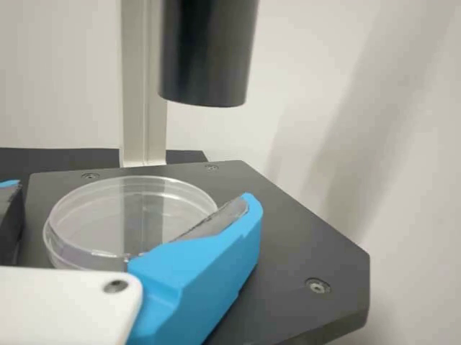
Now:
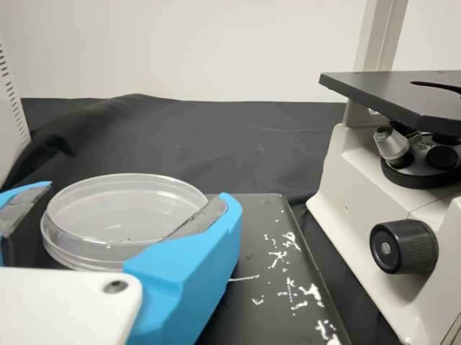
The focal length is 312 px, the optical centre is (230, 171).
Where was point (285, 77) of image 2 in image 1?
[107, 91]
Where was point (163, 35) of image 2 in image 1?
out of view
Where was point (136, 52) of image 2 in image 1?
out of view
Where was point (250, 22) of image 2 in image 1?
[46, 22]
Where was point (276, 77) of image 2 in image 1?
[95, 90]
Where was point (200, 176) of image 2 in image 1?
out of view
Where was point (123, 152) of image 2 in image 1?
out of view
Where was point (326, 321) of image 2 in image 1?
out of view
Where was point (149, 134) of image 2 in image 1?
out of view
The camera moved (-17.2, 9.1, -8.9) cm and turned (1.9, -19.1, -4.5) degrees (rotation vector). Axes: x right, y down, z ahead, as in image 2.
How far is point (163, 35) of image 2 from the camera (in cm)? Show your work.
In image 1: out of view, so can't triangulate
Depth by eye: about 86.4 cm
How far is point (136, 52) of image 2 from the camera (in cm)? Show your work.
In image 1: out of view, so can't triangulate
Depth by eye: about 88.7 cm
